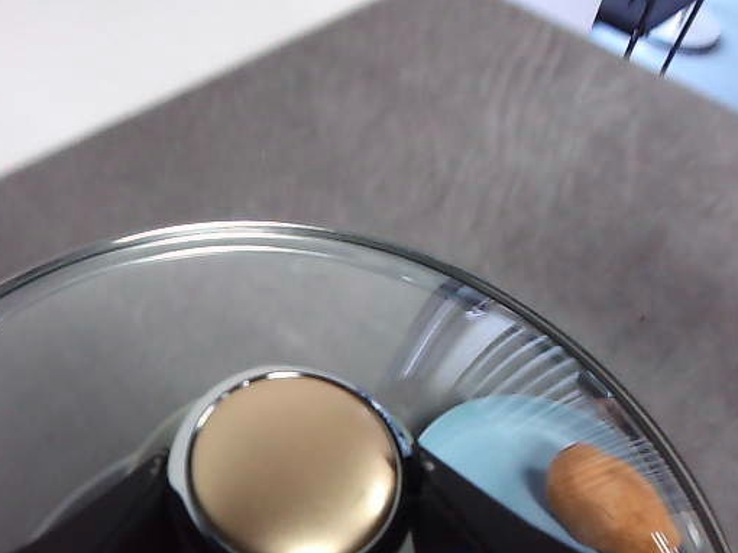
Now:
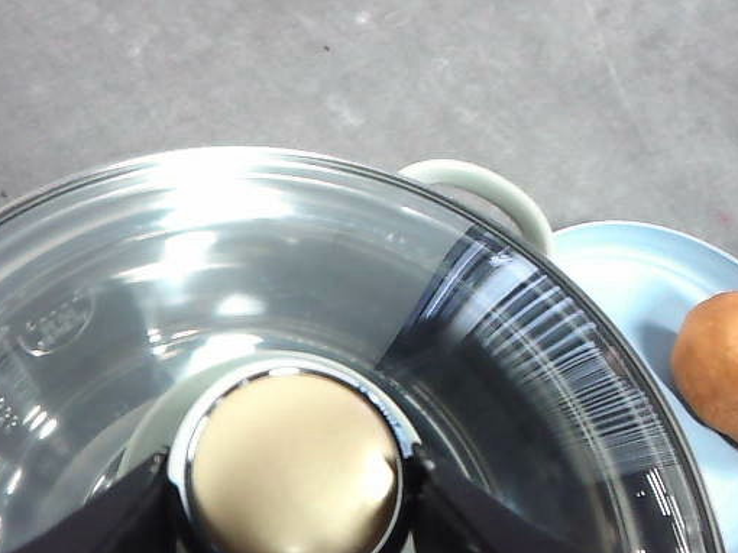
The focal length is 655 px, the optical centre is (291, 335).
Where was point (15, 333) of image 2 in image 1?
out of view
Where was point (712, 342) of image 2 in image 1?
[565, 482]
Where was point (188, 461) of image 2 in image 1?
moved
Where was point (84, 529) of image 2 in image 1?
on the gripper
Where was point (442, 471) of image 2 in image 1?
on the gripper
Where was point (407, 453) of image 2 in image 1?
on the gripper
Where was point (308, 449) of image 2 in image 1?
moved
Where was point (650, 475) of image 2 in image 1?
out of view
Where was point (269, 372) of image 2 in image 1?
moved
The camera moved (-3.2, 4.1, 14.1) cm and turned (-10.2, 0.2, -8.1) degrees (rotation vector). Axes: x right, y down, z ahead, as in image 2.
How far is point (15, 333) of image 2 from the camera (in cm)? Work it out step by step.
In image 1: out of view, so can't triangulate
Estimated depth ≈ 19.7 cm
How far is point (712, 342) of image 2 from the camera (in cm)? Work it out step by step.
In image 1: (565, 482)
Lens distortion: small
With the camera's turn undone = (565, 482) rotated by (10.2, -0.2, 8.1) degrees = (540, 399)
Parallax in x = 540 − 712 = -172 px
Pixels from centre = 540 − 291 = 249 px
Depth = (focal length × move right − pixels from centre × move ahead) / parallax = (655 × (-3.2) − 249 × 14.1) / (-172) = (-2096 − 3510.9) / (-172) = -5606.9 / (-172) = 32.6 cm
